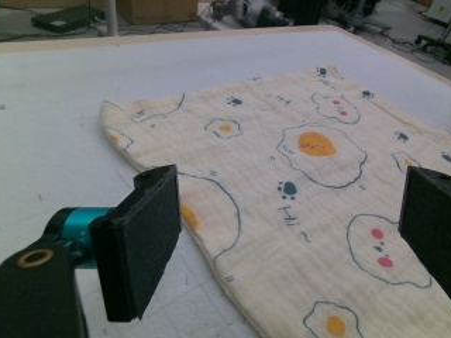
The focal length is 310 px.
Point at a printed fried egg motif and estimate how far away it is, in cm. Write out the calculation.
Pixel: (319, 151)
Endpoints: (281, 141), (361, 168)
Span in pixels = √((361 - 281)² + (168 - 141)²) = 84 px
Physical span ≈ 7.0 cm
Depth = focal length × physical span / span in pixels = 310 × 7.0 / 84 = 25.8 cm
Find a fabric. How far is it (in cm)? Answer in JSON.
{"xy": [292, 149], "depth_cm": 25.2}
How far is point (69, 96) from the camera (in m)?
0.248
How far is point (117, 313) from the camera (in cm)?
6.7
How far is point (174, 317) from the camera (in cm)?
13.7
